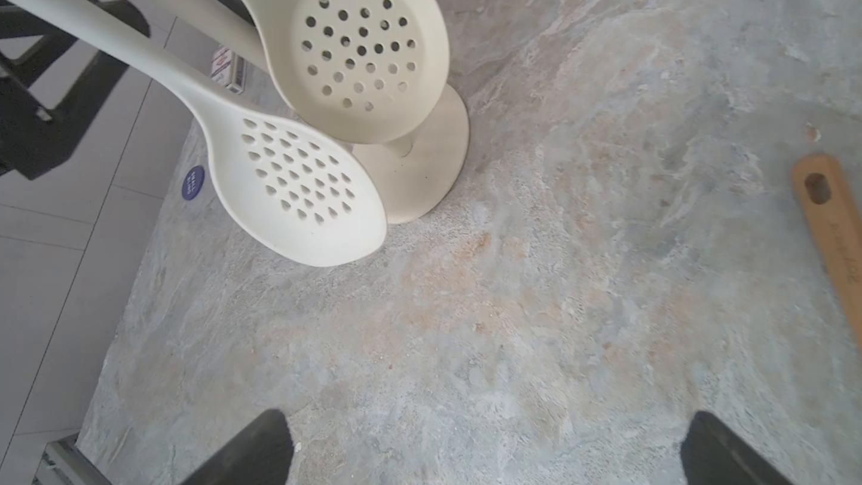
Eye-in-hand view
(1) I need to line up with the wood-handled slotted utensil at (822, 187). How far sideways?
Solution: right: 18.4 cm
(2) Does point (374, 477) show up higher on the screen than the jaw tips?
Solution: no
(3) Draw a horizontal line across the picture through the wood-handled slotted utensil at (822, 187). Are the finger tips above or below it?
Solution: below
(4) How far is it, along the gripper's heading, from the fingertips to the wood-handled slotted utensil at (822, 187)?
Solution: 13.9 cm
